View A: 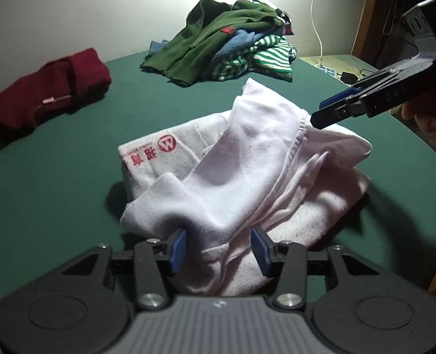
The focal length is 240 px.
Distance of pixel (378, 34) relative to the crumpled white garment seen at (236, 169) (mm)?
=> 1701 mm
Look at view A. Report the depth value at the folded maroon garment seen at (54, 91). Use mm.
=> 351 mm
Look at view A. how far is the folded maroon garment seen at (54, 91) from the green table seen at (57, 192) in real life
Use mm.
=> 235 mm
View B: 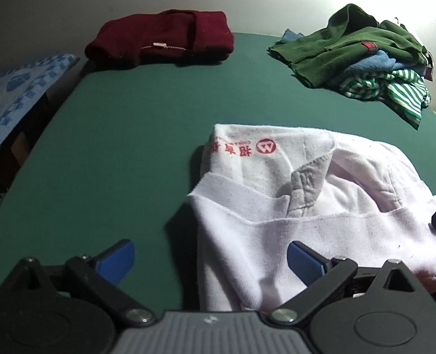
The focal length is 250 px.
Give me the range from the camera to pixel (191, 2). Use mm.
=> 502 mm
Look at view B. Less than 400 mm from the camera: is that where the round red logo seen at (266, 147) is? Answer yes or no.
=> yes
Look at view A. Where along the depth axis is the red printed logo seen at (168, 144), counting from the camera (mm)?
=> 221 mm
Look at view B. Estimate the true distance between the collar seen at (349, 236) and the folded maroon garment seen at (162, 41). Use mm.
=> 425 mm
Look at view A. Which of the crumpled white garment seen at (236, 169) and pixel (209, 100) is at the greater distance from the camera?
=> pixel (209, 100)
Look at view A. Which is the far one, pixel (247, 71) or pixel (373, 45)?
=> pixel (373, 45)
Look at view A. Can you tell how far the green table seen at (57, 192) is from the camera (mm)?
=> 251 mm
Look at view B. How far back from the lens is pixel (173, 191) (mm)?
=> 235 mm
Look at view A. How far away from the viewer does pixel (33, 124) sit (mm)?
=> 324 mm
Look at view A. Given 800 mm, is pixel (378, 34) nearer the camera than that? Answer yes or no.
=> no
